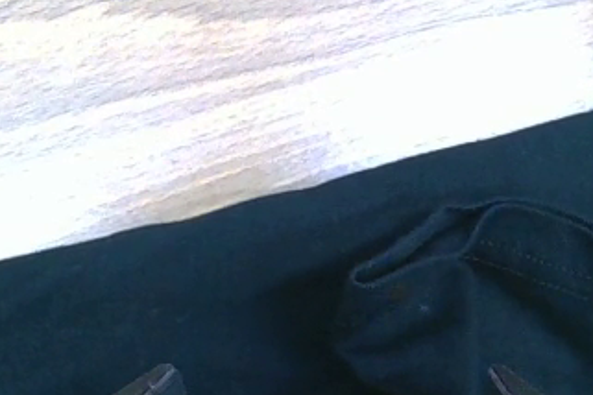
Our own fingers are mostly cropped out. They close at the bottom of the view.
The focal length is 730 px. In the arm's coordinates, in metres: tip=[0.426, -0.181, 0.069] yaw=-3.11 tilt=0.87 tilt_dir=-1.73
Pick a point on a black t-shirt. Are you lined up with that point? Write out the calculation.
Black t-shirt: at (586, 253)
Spot straight below the gripper: (301, 359)
Offset right in the image ≈ 0.071 m
Offset up in the image ≈ 0.027 m
Image right, in the arm's axes = (cos(yaw), sin(yaw)) = (cos(-3.11), sin(-3.11)) = (-1.000, -0.032)
Image up, in the arm's axes = (-sin(yaw), cos(yaw)) = (0.032, -1.000)
Move = offset right * image right + offset up * image up = 0.071 * (-1.000, -0.032) + 0.027 * (0.032, -1.000) = (-0.070, -0.029) m
New position = tip + move = (0.426, -0.181) + (-0.070, -0.029) = (0.356, -0.210) m
Length of the move = sqrt((-0.070)^2 + (-0.029)^2) = 0.076 m
Lined up (within 0.02 m)? 0.076 >= 0.02, so no
